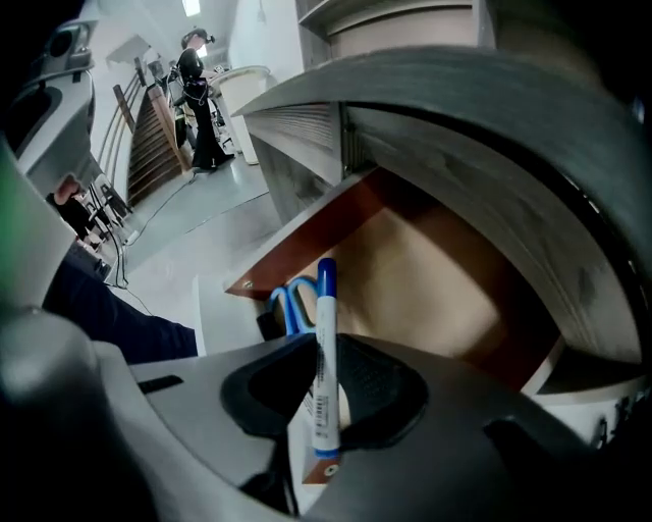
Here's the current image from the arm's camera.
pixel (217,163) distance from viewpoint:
54.3 inches.
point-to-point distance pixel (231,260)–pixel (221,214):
15.8 inches.
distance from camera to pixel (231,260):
23.5 inches.
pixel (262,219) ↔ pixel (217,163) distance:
57.7 inches.
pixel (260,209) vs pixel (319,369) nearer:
Pixel (319,369).
